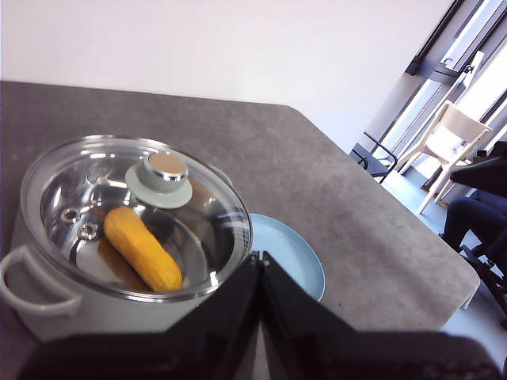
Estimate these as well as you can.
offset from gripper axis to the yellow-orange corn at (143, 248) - left by 5.1 inches / down by 5.1 inches
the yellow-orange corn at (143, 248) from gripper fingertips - 11.8 inches
